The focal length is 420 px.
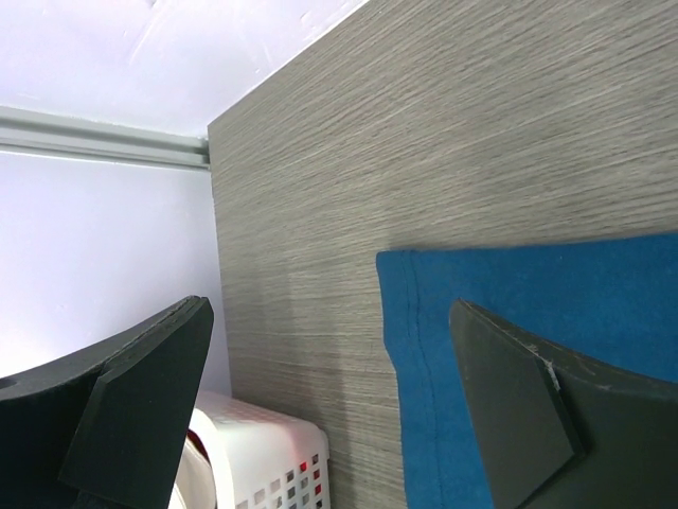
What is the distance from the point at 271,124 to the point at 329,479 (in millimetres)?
289

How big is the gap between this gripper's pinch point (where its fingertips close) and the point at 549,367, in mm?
80

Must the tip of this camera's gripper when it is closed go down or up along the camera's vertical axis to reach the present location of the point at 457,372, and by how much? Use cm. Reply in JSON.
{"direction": "down", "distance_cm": 4.6}

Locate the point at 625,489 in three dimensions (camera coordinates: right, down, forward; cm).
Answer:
(4.5, 3.6, 6.5)

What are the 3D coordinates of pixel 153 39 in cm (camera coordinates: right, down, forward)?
(-13.1, -15.2, 28.9)

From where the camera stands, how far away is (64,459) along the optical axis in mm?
69

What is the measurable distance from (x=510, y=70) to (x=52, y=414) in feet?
0.731

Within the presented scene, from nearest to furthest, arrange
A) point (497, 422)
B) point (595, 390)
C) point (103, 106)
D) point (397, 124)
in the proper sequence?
point (595, 390) → point (497, 422) → point (397, 124) → point (103, 106)

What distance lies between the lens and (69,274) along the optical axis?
15.70 inches

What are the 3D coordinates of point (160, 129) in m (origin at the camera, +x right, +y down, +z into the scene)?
(-0.191, -0.135, 0.440)

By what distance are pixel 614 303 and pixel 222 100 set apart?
1.161ft

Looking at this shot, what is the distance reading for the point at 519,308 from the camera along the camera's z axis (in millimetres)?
203

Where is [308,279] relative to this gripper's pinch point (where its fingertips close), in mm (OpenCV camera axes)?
(-21, -1, 176)

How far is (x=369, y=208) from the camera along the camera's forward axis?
0.276 meters

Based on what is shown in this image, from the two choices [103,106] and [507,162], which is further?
[103,106]

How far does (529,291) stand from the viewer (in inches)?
7.88

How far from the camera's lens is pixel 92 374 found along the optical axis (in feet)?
0.259

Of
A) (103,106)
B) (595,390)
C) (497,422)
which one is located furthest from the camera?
(103,106)

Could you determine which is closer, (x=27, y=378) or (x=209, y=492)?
(x=27, y=378)

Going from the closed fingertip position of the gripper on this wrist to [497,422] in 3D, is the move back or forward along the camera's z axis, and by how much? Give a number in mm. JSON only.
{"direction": "back", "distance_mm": 42}

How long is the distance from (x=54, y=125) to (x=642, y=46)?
0.443m

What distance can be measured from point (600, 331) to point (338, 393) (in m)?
0.183

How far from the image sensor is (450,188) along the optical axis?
231mm

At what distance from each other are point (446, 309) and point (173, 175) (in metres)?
0.368

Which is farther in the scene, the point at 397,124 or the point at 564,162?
the point at 397,124

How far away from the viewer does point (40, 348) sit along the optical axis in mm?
378

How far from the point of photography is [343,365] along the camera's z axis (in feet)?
0.981
